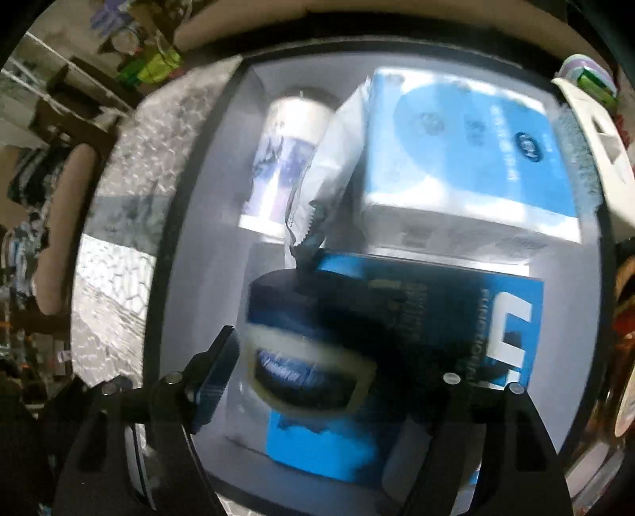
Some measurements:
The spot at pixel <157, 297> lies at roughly 13.6 centimeters from the camera.
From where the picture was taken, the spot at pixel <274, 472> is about 13.0 centimeters away.
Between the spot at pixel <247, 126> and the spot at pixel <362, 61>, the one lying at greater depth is the spot at pixel <247, 126>.
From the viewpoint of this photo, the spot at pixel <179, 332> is 15.2 centimeters away.
